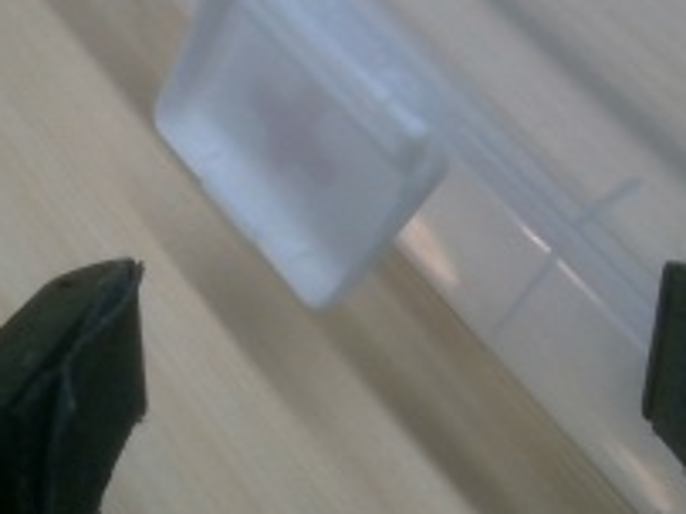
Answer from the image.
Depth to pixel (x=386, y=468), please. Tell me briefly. Along the camera's viewing axis, pixel (x=386, y=468) is 21 cm out.
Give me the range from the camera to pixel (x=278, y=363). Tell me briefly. Pixel (x=278, y=363) lies at roughly 22 cm from the camera.
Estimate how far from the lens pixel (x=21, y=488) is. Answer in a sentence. From the viewpoint of this photo, pixel (x=21, y=488) is 7 cm away.
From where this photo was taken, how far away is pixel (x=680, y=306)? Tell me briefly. The camera depth at pixel (x=680, y=306) is 9 cm.
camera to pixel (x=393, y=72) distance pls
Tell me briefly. The depth of pixel (x=393, y=72) is 14 cm.
